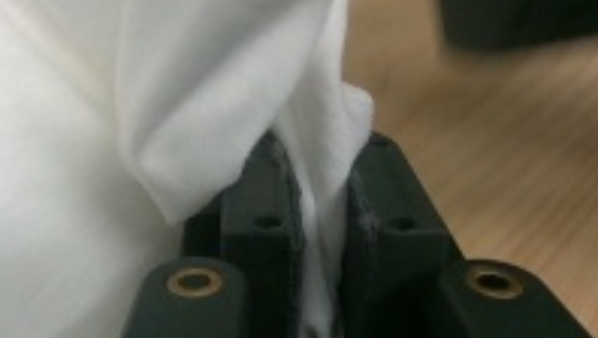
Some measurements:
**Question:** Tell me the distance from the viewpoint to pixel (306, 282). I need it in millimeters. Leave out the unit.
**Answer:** 89

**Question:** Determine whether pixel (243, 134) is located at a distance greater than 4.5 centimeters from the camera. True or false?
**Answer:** true

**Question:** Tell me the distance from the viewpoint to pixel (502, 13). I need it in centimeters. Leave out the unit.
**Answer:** 15.5

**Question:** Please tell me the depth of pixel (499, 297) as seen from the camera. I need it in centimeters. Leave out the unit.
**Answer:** 6.9

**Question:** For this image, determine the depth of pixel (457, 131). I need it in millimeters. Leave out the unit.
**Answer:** 235

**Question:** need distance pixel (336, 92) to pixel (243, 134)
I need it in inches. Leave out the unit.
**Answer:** 0.6

